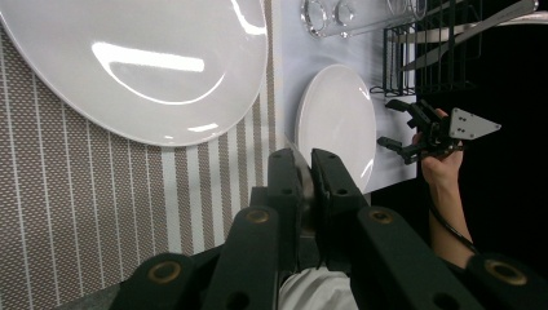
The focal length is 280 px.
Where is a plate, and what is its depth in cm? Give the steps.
Position in the image: (153, 65)
Edge pixels: (36, 72), (264, 72)
Apparent size = 264 − 36 = 228 px
Actual size ≈ 18.0 cm
Distance from the camera = focal length × actual size ÷ apparent size = 280 × 18.0 ÷ 228 = 22.1 cm
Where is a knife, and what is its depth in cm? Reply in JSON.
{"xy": [490, 22], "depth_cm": 34.8}
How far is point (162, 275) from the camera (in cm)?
5.4
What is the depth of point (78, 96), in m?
0.173
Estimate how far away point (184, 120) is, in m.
0.233
